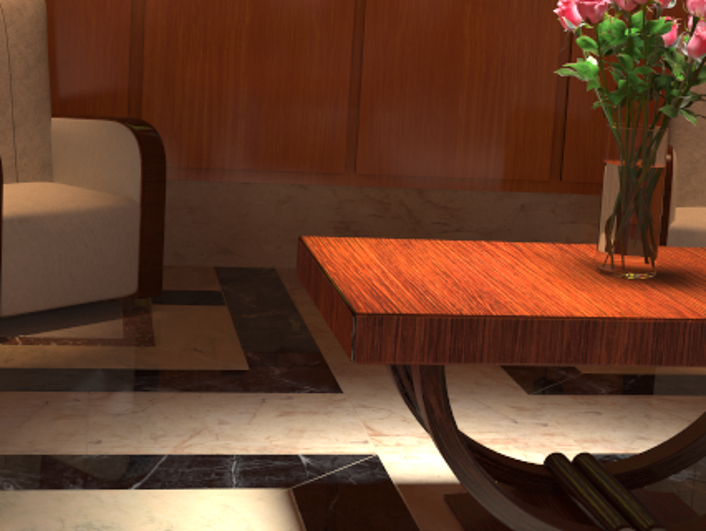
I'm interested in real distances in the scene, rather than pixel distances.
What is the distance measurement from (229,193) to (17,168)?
0.95 m

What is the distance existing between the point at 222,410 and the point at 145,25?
2.03 metres

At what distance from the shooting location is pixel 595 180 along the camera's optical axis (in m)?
5.62

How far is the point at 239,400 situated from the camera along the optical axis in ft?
12.3

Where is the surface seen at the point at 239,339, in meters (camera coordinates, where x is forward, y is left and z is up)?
(4.40, 0.34, -0.22)

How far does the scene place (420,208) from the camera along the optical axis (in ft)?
18.3

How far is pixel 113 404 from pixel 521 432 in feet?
3.31

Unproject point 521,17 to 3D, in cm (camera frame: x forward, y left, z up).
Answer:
(545, -63, 93)

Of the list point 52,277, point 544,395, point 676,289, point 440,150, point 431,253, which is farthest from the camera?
point 440,150

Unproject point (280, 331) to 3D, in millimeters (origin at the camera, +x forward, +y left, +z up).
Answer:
(4529, 220, -200)

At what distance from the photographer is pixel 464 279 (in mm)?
2699

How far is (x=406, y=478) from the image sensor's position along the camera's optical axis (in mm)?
3231

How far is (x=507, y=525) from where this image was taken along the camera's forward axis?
8.66 ft

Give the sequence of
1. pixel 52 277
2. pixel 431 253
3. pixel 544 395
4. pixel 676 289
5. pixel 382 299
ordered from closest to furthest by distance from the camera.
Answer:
pixel 382 299
pixel 676 289
pixel 431 253
pixel 544 395
pixel 52 277

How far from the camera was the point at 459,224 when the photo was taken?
5.60 metres

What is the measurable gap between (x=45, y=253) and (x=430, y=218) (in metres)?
1.72

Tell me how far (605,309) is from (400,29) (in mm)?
3040

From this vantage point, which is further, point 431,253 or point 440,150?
point 440,150

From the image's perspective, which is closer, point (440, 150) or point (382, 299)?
point (382, 299)

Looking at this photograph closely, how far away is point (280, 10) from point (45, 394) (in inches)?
81.6

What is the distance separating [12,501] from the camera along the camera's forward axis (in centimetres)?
297

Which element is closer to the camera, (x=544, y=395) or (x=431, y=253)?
(x=431, y=253)

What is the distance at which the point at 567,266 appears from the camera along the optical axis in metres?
2.89
